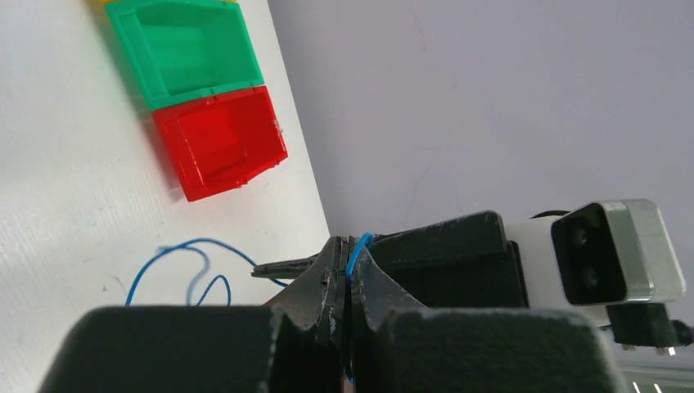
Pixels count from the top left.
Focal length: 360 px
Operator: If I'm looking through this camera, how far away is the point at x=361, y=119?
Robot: 0.785 meters
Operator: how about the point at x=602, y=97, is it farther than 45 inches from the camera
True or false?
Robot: false
